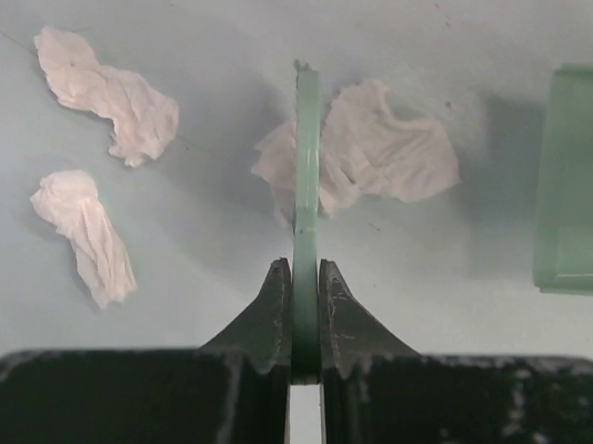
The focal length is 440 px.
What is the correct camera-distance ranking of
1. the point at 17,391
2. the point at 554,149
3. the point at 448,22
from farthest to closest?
the point at 448,22 > the point at 554,149 > the point at 17,391

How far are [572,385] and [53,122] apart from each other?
13.25 inches

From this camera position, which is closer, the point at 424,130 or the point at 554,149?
the point at 554,149

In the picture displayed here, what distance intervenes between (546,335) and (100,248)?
13.57 inches

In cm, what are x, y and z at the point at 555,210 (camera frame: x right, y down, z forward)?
(16.1, -0.7, 26.1)

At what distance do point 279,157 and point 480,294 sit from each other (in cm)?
18.5

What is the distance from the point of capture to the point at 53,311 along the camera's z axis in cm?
31.7

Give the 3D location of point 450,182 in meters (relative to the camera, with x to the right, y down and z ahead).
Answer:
(0.114, -0.029, 0.317)

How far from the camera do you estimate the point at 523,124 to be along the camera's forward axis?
31.4cm

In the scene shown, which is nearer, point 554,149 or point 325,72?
point 554,149

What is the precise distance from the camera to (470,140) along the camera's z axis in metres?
0.314

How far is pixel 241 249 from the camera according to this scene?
1.040 ft

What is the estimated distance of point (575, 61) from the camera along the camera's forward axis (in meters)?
0.310

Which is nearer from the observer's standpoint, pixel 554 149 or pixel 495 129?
pixel 554 149

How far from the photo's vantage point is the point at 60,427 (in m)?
0.042

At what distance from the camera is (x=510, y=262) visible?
326 millimetres

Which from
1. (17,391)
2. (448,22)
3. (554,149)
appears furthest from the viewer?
(448,22)

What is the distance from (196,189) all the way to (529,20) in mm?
272

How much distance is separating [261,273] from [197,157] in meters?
0.095

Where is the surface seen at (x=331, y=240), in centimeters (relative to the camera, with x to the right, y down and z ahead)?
(2.6, 1.3, 31.8)

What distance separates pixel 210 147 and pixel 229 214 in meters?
0.050

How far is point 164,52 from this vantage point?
299mm

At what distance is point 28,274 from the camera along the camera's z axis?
0.314 meters
